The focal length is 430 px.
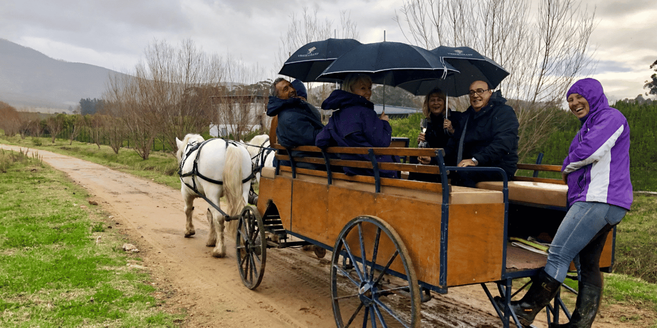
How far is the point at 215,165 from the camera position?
254 inches

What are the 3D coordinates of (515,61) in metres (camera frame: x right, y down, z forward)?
(3.54, -1.95, 8.18)

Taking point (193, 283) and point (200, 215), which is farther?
point (200, 215)

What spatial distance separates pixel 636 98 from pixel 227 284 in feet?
37.0

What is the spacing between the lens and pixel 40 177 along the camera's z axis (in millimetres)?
14609

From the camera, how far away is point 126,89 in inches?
909

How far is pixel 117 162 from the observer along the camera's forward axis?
24094mm

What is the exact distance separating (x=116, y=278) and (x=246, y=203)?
2024 millimetres

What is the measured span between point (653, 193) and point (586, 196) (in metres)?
8.49

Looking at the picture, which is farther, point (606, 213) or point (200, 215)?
point (200, 215)

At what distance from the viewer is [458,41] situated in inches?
332

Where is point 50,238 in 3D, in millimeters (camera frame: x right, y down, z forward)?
(-4268, 1142, 6629)

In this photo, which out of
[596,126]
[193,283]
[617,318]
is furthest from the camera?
[193,283]

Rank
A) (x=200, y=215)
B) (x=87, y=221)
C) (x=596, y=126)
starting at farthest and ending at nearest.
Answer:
(x=200, y=215), (x=87, y=221), (x=596, y=126)

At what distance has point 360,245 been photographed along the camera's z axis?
10.9 ft

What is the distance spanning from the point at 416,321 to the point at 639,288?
3.69m

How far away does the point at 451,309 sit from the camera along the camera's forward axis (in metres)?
4.29

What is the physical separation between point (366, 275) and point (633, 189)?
931 cm

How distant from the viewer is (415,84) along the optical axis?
17.9 ft

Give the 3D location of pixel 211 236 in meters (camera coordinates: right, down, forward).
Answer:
(-1.87, 1.15, 6.87)

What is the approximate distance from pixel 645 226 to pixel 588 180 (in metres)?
5.96

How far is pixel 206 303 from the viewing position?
4477 mm

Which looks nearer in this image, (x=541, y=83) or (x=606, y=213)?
(x=606, y=213)
